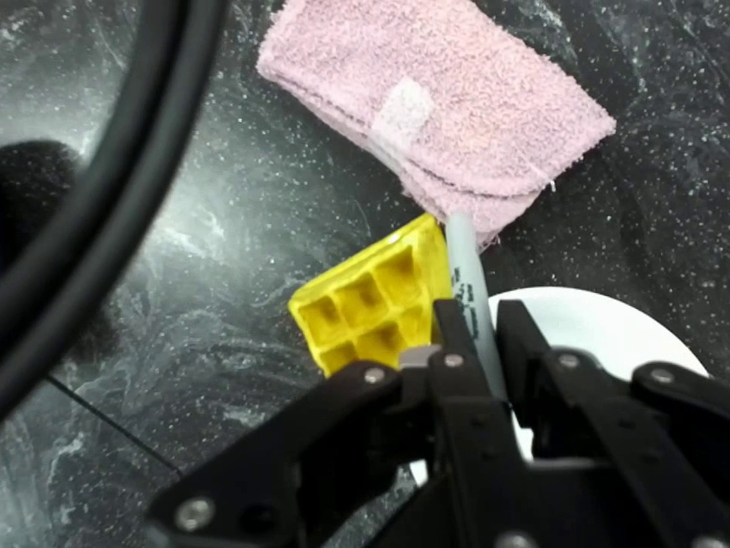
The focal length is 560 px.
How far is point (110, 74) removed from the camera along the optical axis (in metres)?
0.320

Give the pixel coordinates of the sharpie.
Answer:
[467, 266]

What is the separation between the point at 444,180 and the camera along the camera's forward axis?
0.761ft

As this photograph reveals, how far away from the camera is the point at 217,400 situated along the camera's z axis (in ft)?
1.076

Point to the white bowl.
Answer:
(598,326)

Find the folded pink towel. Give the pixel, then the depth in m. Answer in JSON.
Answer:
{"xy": [430, 106], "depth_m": 0.231}

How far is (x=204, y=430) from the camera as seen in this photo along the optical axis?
33.6 cm

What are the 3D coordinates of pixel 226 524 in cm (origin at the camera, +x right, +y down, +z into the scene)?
(-2.0, 3.7, 8.1)

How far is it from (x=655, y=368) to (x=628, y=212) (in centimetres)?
13.0

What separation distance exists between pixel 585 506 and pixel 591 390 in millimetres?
33

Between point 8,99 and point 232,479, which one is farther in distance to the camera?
point 8,99

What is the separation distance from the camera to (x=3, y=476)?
16.16 inches

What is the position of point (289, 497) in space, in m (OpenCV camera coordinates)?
(-0.012, 0.035, 0.087)

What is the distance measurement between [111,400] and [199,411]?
0.069 metres

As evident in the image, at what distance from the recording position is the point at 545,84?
0.216 metres

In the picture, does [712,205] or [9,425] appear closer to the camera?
[712,205]

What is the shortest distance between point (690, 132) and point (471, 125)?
0.282ft

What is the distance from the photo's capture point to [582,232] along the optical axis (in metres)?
0.240

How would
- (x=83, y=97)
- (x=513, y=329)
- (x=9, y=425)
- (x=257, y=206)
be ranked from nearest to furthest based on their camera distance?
(x=513, y=329)
(x=257, y=206)
(x=83, y=97)
(x=9, y=425)

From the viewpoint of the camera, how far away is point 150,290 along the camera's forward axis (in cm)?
33.4
